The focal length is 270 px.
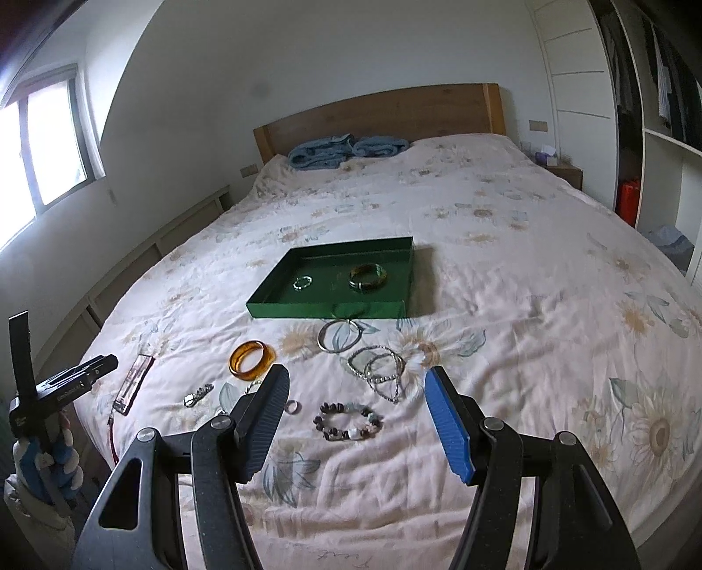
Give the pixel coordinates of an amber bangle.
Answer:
(252,357)

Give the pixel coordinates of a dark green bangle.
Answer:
(368, 277)

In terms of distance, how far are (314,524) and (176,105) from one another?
97.53 inches

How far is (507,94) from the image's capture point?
131.1 centimetres

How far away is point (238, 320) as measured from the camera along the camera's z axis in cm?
50.7

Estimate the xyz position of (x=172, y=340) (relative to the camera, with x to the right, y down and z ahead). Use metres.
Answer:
(-0.427, 0.095, 0.512)

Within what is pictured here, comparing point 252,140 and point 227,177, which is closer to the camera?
point 252,140

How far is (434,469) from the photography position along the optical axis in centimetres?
22.5

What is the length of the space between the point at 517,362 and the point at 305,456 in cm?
28.1

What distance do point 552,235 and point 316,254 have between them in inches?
22.30

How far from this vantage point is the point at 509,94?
4.281 ft

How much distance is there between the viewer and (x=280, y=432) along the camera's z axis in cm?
29.6

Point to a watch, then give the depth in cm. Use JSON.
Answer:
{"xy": [198, 395], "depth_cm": 37.4}

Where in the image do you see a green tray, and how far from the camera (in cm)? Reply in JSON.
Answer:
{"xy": [324, 309], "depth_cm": 44.3}

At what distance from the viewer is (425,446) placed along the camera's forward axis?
249mm

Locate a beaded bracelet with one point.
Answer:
(349, 422)

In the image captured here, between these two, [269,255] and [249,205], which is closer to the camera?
[269,255]

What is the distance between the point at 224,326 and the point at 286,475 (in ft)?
1.132

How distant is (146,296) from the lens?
0.713m

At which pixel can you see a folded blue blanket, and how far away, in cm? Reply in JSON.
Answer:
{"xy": [346, 149], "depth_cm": 146.9}

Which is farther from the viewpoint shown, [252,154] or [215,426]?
[252,154]

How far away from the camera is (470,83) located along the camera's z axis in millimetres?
1292

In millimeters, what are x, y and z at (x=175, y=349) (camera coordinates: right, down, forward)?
(-394, 109, 483)
